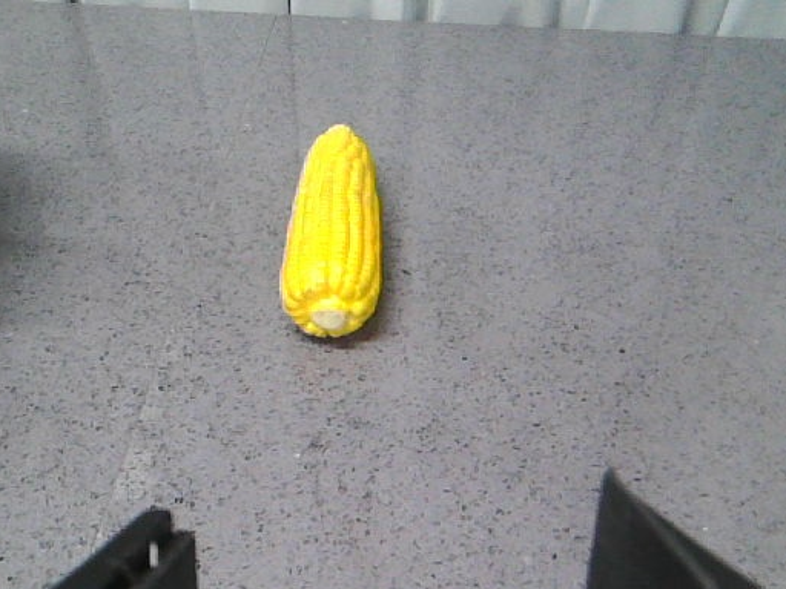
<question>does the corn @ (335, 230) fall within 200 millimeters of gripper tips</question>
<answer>No</answer>
